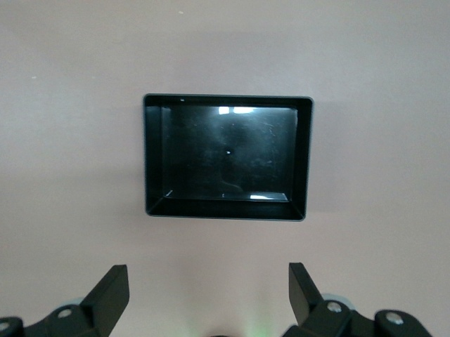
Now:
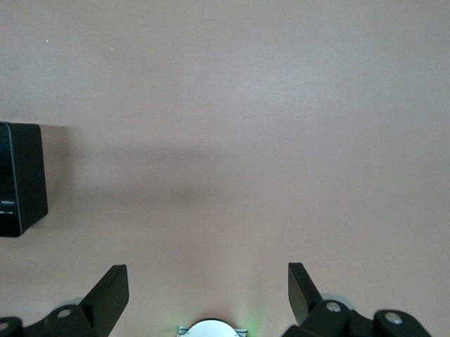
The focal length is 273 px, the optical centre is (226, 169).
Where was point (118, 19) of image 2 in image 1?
[96, 48]
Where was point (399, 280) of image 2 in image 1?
[413, 282]
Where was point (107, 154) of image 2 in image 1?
[99, 178]
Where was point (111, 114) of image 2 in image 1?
[99, 139]
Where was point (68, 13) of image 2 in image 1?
[50, 49]
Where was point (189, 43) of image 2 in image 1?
[165, 62]
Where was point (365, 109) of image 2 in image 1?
[351, 105]
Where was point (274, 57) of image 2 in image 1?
[250, 65]
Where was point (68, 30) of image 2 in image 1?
[52, 64]
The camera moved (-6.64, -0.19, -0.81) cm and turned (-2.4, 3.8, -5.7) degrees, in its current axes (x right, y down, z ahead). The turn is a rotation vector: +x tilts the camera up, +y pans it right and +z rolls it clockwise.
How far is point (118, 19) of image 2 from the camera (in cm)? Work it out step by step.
Match in image 1: (96, 48)
Lens distortion: small
Corrected for the turn = (96, 48) rotated by (2.4, -3.8, 5.7) degrees = (84, 16)
Shift in x = 84 - 118 = -34 px
Pixels from centre = 84 - 226 = -142 px
Depth = (focal length * move right - pixels from centre * move ahead) / shift = (273 * (-6.64) - (-142) * (-0.81)) / (-34) = (-1812.72 - 115.02) / (-34) = -1927.74 / (-34) = 56.7 cm
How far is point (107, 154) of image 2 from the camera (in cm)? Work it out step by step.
Match in image 1: (99, 178)
Lens distortion: small
Corrected for the turn = (99, 178) rotated by (2.4, -3.8, 5.7) degrees = (76, 153)
Shift in x = 76 - 107 = -31 px
Pixels from centre = 76 - 226 = -150 px
Depth = (focal length * move right - pixels from centre * move ahead) / shift = (273 * (-6.64) - (-150) * (-0.81)) / (-31) = (-1812.72 - 121.5) / (-31) = -1934.22 / (-31) = 62.4 cm
